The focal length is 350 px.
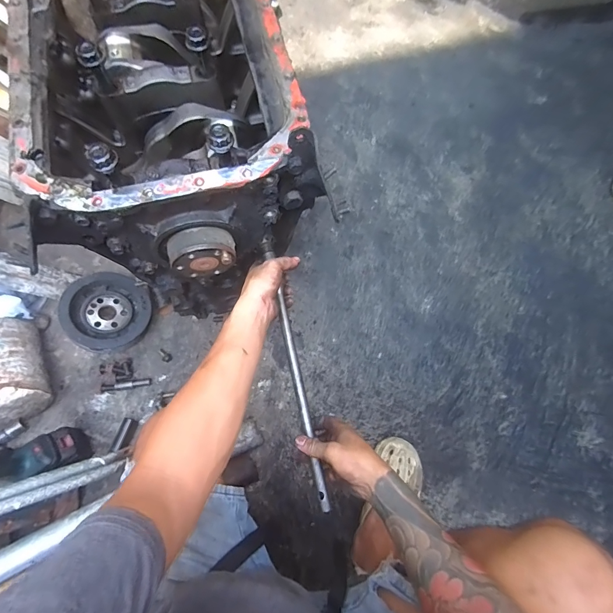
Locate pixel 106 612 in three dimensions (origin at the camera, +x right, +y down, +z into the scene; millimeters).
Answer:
(-127, 194, 225)

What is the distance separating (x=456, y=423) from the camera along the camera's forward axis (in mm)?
794

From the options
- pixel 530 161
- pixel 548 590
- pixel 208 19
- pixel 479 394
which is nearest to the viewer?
pixel 548 590

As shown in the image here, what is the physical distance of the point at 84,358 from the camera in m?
0.871

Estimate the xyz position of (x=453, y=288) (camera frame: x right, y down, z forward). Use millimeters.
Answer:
(383, -46, 926)

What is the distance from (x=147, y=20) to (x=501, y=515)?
107.6 cm

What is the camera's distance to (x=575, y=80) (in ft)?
3.957

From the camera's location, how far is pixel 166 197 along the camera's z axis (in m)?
0.414

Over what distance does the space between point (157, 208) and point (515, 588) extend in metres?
0.542

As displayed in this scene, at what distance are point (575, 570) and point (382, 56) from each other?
147.0cm

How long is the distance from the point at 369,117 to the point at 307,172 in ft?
2.769

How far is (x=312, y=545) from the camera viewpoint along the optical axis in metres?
0.696

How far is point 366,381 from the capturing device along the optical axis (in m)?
0.837

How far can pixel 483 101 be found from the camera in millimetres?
1170

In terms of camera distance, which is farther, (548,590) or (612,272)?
(612,272)

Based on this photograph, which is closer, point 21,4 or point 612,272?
point 21,4

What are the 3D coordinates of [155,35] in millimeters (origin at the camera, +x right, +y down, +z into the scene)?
(-232, -415, 544)

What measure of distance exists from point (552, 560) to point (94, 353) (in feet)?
3.053

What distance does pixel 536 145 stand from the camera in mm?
1100

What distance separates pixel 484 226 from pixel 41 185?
0.999 metres

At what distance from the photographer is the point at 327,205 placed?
1021mm

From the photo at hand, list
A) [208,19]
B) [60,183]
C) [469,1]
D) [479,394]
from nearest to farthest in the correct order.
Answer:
1. [60,183]
2. [208,19]
3. [479,394]
4. [469,1]

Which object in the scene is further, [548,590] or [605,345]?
[605,345]
